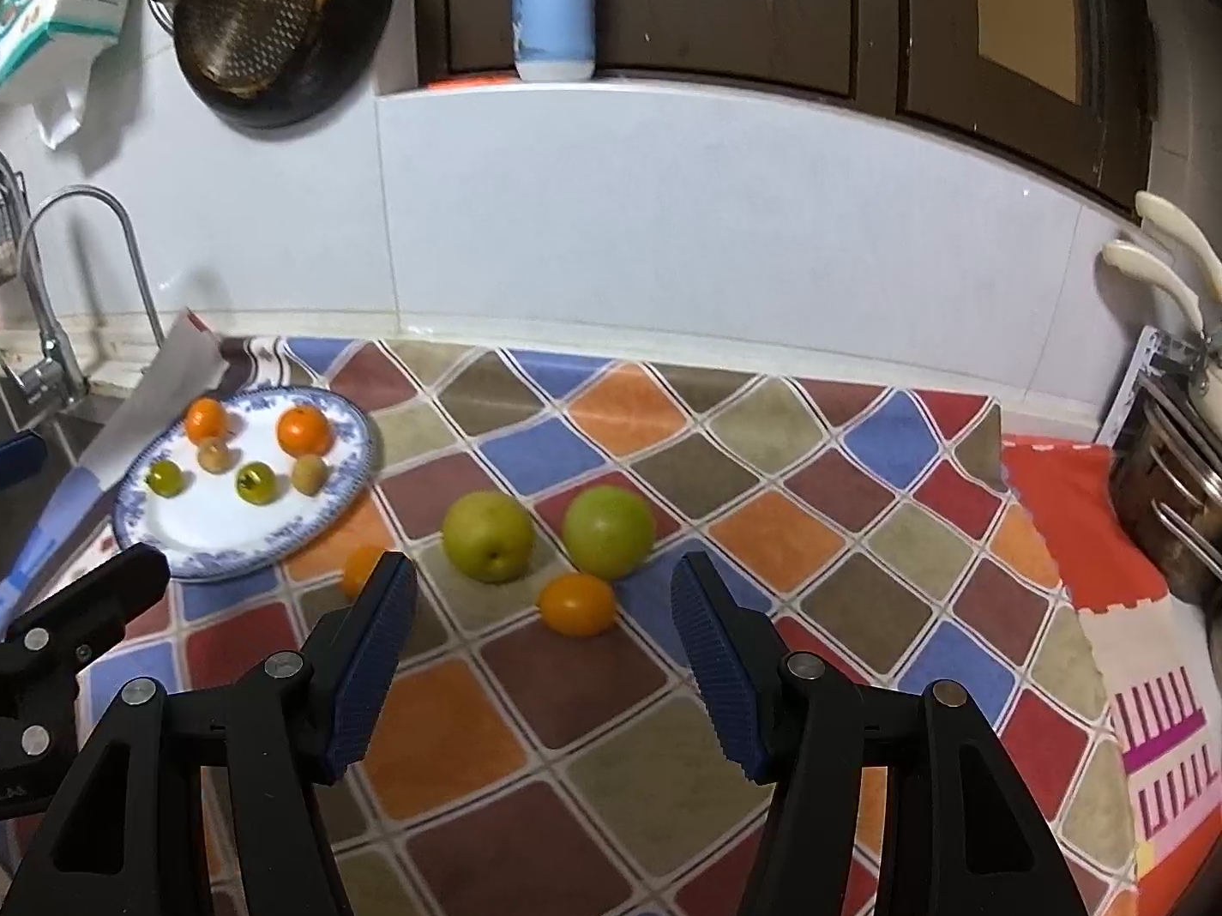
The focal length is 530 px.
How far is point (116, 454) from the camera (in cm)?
35.6
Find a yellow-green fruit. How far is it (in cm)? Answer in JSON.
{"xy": [485, 531], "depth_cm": 25.9}
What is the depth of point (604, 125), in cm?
32.4
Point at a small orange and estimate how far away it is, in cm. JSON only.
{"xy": [576, 605], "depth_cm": 23.9}
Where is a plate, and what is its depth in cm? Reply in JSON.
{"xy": [209, 534], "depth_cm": 29.8}
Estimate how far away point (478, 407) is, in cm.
41.7
